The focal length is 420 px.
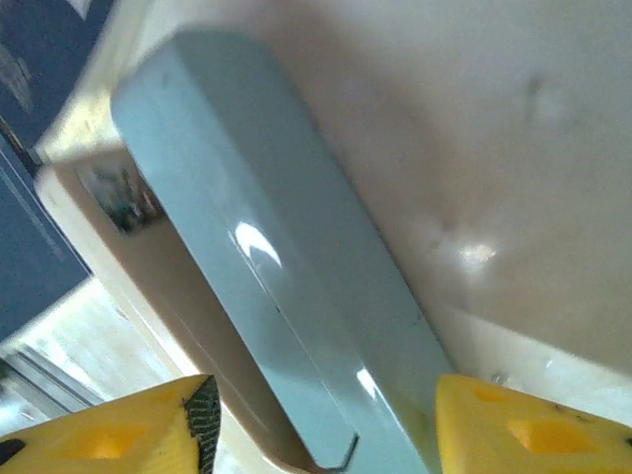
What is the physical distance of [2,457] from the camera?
6.3cm

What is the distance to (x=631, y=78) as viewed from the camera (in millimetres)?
70

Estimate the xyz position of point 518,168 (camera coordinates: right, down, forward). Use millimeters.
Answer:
(42, -14, 86)

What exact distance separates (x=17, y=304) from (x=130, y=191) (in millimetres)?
160

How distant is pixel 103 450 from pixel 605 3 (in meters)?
0.12

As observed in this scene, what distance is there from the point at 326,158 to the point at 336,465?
0.250ft

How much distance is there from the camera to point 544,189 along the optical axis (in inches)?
3.33

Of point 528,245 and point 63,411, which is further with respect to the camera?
point 63,411

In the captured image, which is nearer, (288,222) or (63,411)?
(288,222)

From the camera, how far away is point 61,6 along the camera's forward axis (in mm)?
127

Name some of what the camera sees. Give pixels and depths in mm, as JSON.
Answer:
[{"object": "stapler", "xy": [270, 285], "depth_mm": 88}, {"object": "bench", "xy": [538, 135], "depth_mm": 81}]

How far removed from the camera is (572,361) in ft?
0.32

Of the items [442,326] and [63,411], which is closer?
[442,326]

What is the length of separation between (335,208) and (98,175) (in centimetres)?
6.6

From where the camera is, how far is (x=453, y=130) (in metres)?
0.09

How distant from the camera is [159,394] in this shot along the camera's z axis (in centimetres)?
8.2

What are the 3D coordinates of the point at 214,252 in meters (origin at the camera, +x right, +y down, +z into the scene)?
(-0.022, 0.003, 0.093)

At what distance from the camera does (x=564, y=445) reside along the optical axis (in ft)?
0.22
